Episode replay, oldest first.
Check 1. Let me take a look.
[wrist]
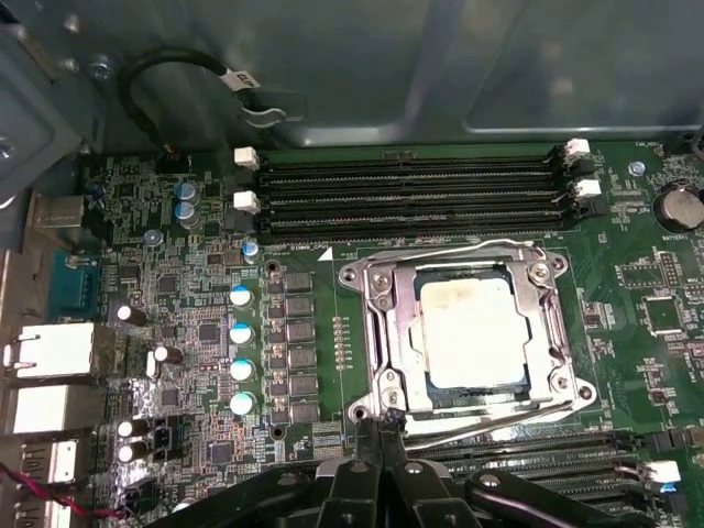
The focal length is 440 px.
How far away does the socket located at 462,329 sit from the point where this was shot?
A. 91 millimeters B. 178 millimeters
B. 178 millimeters
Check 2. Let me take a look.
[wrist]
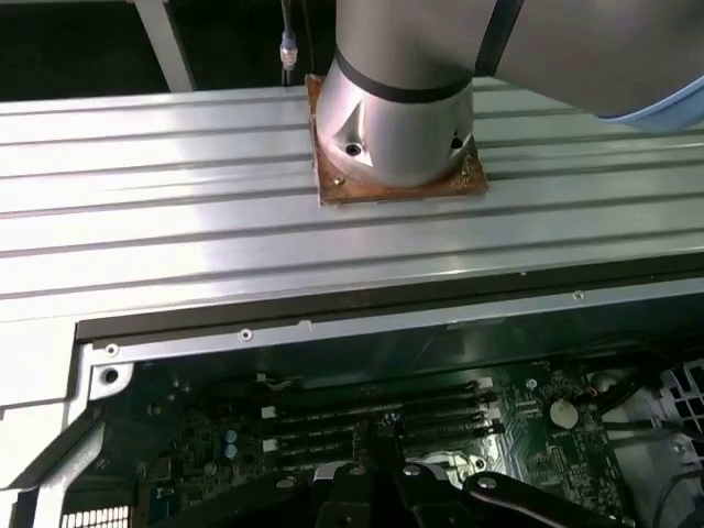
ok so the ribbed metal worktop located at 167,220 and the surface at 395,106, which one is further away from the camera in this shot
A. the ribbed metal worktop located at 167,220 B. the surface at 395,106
A. the ribbed metal worktop located at 167,220
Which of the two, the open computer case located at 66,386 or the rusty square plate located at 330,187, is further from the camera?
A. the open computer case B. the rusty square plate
B. the rusty square plate
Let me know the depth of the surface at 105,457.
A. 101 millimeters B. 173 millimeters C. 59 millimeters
B. 173 millimeters
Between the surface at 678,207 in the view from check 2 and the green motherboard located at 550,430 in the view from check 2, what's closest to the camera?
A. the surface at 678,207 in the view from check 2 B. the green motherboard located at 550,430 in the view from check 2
B. the green motherboard located at 550,430 in the view from check 2
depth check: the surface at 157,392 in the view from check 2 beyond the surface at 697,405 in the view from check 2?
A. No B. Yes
A. No
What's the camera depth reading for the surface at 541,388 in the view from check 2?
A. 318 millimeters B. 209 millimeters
A. 318 millimeters
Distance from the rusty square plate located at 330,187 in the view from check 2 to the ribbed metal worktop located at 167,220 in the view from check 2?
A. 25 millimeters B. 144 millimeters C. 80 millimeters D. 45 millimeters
B. 144 millimeters
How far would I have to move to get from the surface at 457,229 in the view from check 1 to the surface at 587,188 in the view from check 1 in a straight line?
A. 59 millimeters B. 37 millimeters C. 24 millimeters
A. 59 millimeters
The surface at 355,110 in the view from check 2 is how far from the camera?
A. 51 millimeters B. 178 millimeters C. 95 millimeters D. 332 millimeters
D. 332 millimeters
